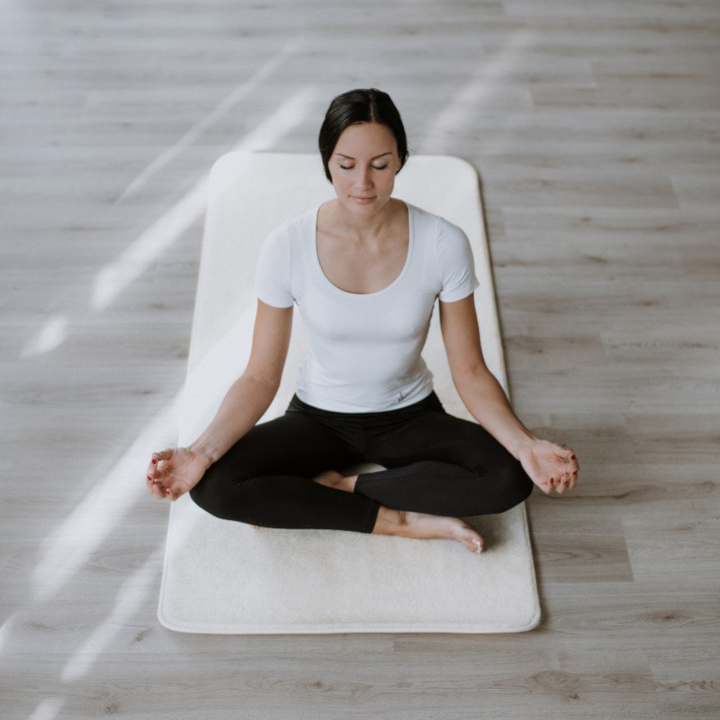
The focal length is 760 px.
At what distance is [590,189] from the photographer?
2344 millimetres

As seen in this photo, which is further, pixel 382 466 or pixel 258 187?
pixel 258 187

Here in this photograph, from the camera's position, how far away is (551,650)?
151 centimetres

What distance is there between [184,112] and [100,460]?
1.33 meters

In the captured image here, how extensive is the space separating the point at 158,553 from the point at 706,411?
4.37 ft

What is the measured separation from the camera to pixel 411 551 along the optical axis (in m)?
1.60

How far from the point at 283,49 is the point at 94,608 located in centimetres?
206

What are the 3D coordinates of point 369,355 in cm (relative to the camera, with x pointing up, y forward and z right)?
(1, 142, 2)

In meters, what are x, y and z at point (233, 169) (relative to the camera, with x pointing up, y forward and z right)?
(0.59, 2.35, -0.39)

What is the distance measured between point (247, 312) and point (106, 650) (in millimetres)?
886

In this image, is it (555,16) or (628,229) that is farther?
(555,16)

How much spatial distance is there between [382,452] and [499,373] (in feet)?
1.60

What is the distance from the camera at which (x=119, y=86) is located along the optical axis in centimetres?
262

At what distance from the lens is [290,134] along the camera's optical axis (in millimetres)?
2475

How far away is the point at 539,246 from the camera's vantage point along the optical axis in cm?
219

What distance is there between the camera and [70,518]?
5.46 feet

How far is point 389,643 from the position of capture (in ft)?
4.94

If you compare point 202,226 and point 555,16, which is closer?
point 202,226

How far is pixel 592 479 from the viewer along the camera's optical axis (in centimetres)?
174

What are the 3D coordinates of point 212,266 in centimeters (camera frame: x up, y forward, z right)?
(26, 211, -41)

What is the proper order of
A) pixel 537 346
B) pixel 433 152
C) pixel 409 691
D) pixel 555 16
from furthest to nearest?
pixel 555 16
pixel 433 152
pixel 537 346
pixel 409 691

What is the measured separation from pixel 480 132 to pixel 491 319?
82 centimetres

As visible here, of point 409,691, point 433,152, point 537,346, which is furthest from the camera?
point 433,152
